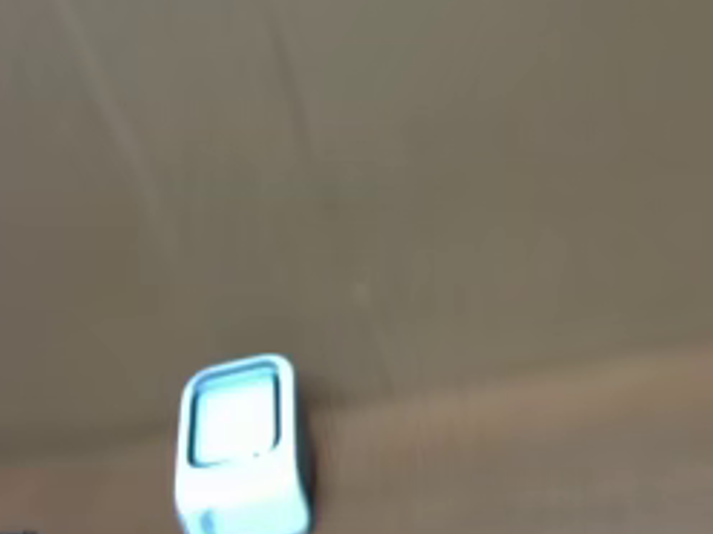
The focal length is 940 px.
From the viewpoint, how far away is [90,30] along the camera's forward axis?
0.688 m

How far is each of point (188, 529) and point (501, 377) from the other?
27.7cm

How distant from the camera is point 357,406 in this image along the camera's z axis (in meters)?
0.832

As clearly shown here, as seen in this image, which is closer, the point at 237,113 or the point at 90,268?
the point at 237,113

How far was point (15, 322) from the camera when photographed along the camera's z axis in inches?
33.09

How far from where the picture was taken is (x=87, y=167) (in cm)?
74.9

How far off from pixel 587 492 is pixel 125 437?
1.444 feet

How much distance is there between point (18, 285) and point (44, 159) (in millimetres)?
125

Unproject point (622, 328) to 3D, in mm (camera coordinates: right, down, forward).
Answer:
(220, 51, 749)

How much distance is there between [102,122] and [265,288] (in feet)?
0.588

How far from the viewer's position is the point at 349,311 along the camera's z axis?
30.77 inches

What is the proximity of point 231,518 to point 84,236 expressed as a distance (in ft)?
0.842

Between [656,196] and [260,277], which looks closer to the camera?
[656,196]

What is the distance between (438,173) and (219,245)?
18.8cm

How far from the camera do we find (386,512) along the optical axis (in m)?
0.707

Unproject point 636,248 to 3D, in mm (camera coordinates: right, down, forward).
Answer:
(220, -15, 709)

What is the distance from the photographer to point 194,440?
2.394 ft

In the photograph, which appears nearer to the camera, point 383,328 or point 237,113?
point 237,113

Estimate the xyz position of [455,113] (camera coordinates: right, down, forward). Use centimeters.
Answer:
(7.4, -11.2, 67.6)

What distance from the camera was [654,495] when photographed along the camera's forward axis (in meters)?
0.633

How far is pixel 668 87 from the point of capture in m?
0.639
